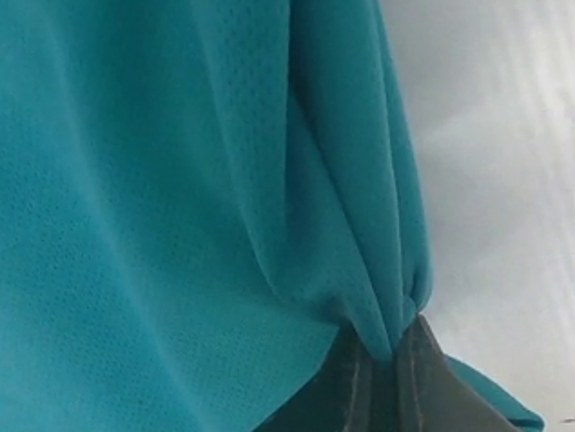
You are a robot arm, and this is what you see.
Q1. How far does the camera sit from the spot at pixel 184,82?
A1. 6.2 inches

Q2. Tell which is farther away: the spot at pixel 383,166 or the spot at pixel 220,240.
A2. the spot at pixel 220,240

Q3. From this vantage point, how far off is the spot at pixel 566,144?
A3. 6.7 inches

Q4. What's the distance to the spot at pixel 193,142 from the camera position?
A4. 6.4 inches

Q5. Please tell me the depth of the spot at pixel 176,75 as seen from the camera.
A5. 6.2 inches

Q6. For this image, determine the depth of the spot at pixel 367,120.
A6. 5.3 inches

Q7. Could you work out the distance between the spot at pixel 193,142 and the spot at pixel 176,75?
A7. 0.6 inches

